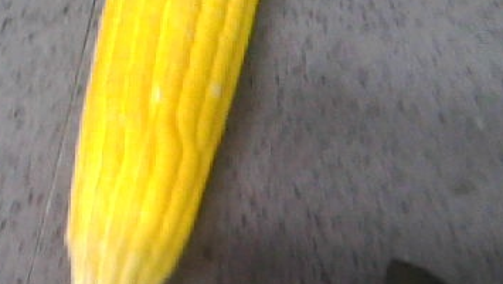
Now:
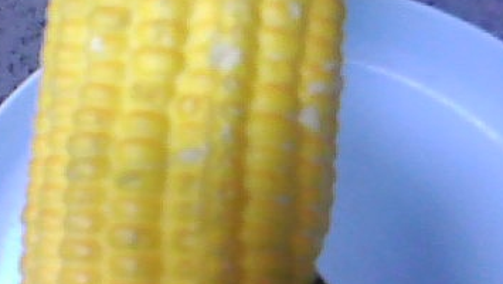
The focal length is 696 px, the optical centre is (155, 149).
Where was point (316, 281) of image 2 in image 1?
on the gripper
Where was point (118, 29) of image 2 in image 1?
moved
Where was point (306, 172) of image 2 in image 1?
moved
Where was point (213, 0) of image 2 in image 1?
moved
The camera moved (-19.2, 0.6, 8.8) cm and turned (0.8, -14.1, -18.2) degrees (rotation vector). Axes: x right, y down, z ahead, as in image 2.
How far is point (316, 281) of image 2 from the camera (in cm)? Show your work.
In image 1: it moves with the camera, so can't triangulate
Depth by eye ≈ 10.1 cm
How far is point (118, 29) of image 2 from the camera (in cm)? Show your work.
In image 1: it moved, so can't triangulate
Depth by eye ≈ 9.0 cm
